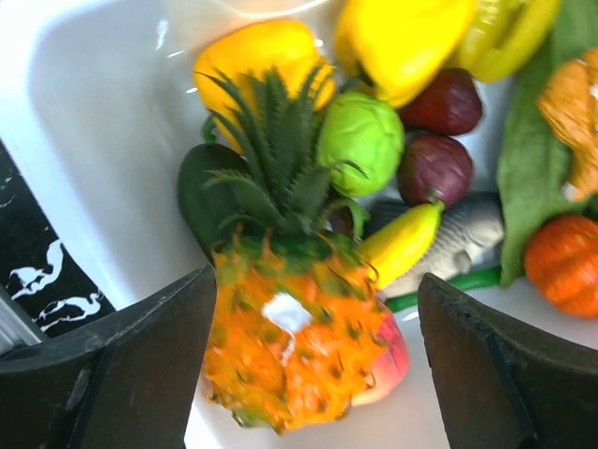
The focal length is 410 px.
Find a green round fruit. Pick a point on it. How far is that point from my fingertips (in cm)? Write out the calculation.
Where the fingertips would meet: at (314, 279), depth: about 14.9 cm
Green round fruit: at (361, 136), depth: about 24.9 cm
Forward = object depth - fingertip depth = 24.9 - 14.9 = 10.0 cm
Right of the fingertips: about 2.7 cm
Down from the fingertips: about -7.5 cm
Total distance = sqrt(forward^2 + right^2 + down^2) = sqrt(10.0^2 + 2.7^2 + (-7.5)^2) = 12.8 cm
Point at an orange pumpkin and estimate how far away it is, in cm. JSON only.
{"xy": [582, 267], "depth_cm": 27.0}
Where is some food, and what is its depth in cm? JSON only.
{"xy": [295, 347], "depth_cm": 18.2}
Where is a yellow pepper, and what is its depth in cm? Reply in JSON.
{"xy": [253, 56], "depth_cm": 23.1}
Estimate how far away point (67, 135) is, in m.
0.168
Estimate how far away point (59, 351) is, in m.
0.075
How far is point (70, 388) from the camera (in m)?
0.065
